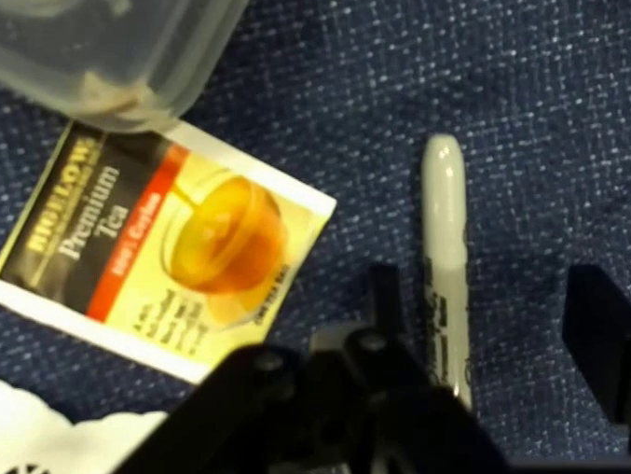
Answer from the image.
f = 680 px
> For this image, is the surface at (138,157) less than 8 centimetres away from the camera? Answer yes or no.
No.
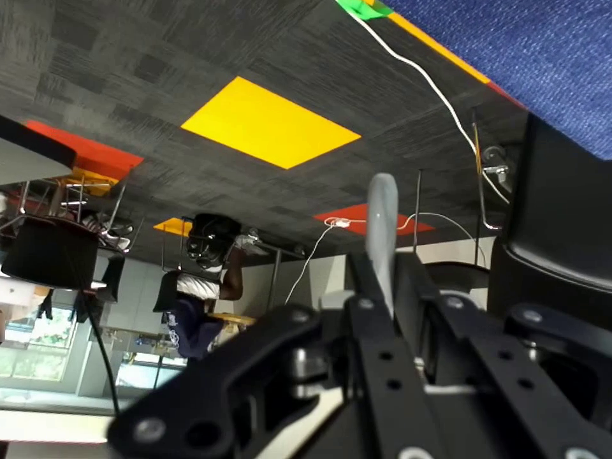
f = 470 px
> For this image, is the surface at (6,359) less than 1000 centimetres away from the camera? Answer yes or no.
Yes.
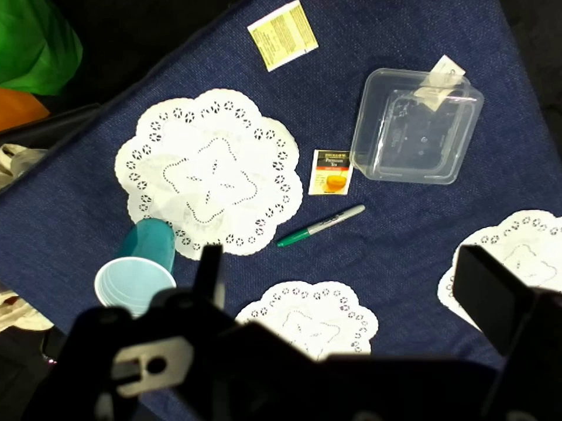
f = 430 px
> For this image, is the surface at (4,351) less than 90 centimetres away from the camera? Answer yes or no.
No.
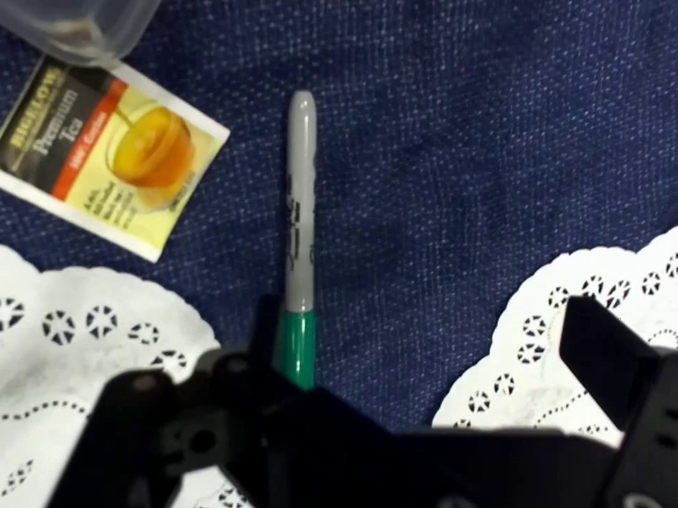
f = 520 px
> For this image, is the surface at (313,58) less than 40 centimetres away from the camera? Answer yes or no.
Yes.
